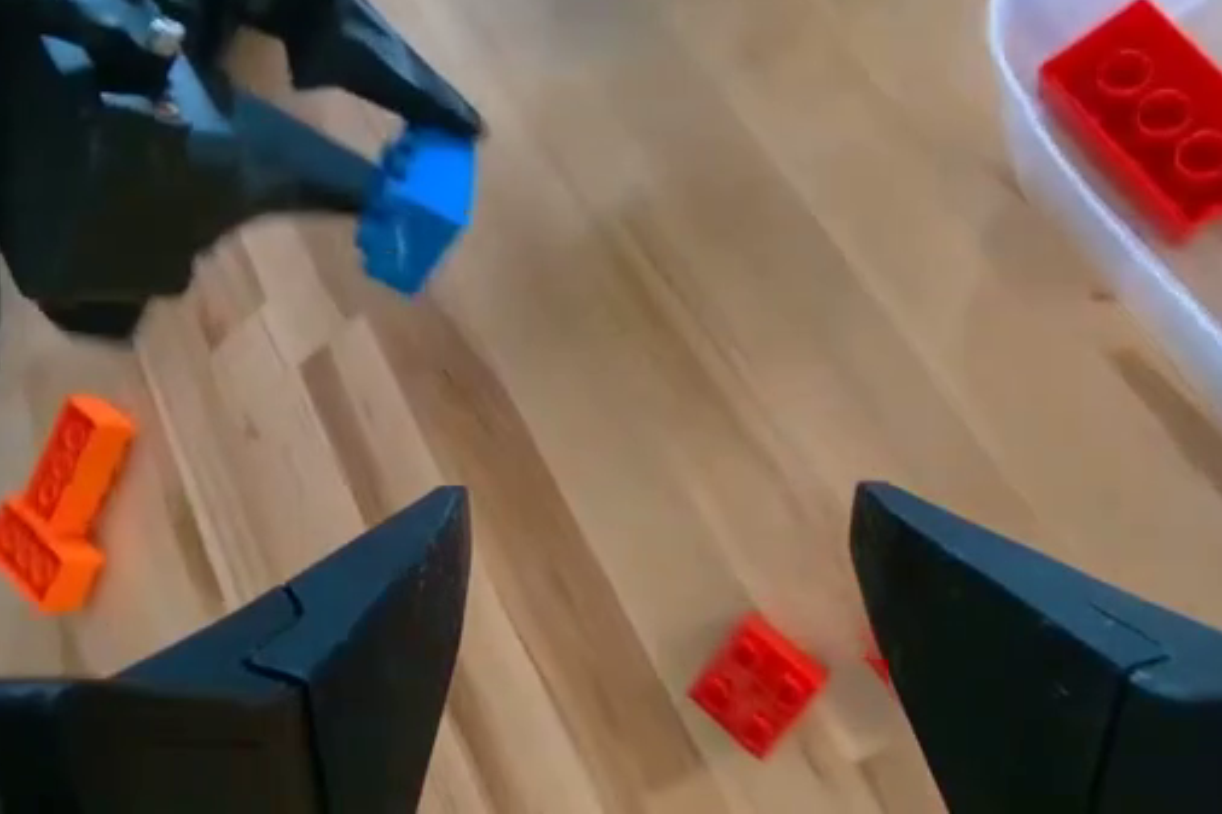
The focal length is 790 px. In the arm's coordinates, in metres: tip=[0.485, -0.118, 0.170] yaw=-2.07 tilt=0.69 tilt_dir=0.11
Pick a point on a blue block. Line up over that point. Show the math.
Blue block: at (416, 213)
Where the gripper would land: (843, 529)
Error right in the image ≈ -0.102 m
Error up in the image ≈ 0.091 m
Image right, in the arm's axes = (cos(yaw), sin(yaw)) = (cos(-2.07), sin(-2.07)) = (-0.479, -0.878)
Image up, in the arm's axes = (-sin(yaw), cos(yaw)) = (0.878, -0.479)
Move = error right × image right + error up × image up = -0.102 × (-0.479, -0.878) + 0.091 × (0.878, -0.479) = (0.129, 0.046) m
Target = tip + move = (0.485, -0.118) + (0.129, 0.046) = (0.614, -0.072) m
Distance to move = √(0.129² + 0.046²) = 0.137 m
Already lined up (within 0.02 m)? 0.137 ≥ 0.02, so no
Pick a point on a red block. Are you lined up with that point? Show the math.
Red block: at (1189, 146)
Where the gripper would land: (843, 529)
Error right in the image ≈ 0.100 m
Error up in the image ≈ 0.102 m
Image right, in the arm's axes = (cos(yaw), sin(yaw)) = (cos(-2.07), sin(-2.07)) = (-0.479, -0.878)
Image up, in the arm's axes = (-sin(yaw), cos(yaw)) = (0.878, -0.479)
Move = error right × image right + error up × image up = 0.100 × (-0.479, -0.878) + 0.102 × (0.878, -0.479) = (0.042, -0.137) m
Target = tip + move = (0.485, -0.118) + (0.042, -0.137) = (0.527, -0.255) m
Distance to move = √(0.042² + (-0.137)²) = 0.143 m
Lined up (within 0.02 m)? 0.143 ≥ 0.02, so no
